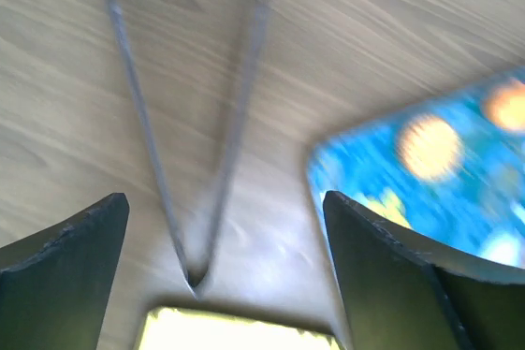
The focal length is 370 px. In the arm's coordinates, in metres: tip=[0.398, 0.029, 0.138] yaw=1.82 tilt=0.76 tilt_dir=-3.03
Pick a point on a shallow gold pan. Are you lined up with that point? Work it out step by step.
Shallow gold pan: at (186, 344)
Where the gripper would land if lowered straight down: (205, 161)
Gap right in the image ≈ -0.018 m
Gap up in the image ≈ -0.150 m
Image right, in the arm's axes = (cos(yaw), sin(yaw)) = (cos(1.82), sin(1.82)) = (-0.247, 0.969)
Image up, in the arm's axes = (-sin(yaw), cos(yaw)) = (-0.969, -0.247)
Move = gap right · image right + gap up · image up = -0.018 · (-0.247, 0.969) + (-0.150) · (-0.969, -0.247) = (0.150, 0.020) m
New position = tip + move = (0.398, 0.029) + (0.150, 0.020) = (0.548, 0.049) m
Length of the move = √(0.150² + 0.020²) = 0.151 m
Lined up (within 0.02 m)? 0.151 ≥ 0.02, so no
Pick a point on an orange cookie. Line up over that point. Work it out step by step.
Orange cookie: at (430, 146)
Where the gripper would land if lowered straight down: (205, 161)
Gap right in the image ≈ 0.168 m
Gap up in the image ≈ 0.009 m
Image right, in the arm's axes = (cos(yaw), sin(yaw)) = (cos(1.82), sin(1.82)) = (-0.247, 0.969)
Image up, in the arm's axes = (-sin(yaw), cos(yaw)) = (-0.969, -0.247)
Move = gap right · image right + gap up · image up = 0.168 · (-0.247, 0.969) + 0.009 · (-0.969, -0.247) = (-0.050, 0.161) m
New position = tip + move = (0.398, 0.029) + (-0.050, 0.161) = (0.348, 0.190) m
Length of the move = √((-0.050)² + 0.161²) = 0.169 m
Lined up before the move (within 0.02 m)? 0.169 ≥ 0.02, so no
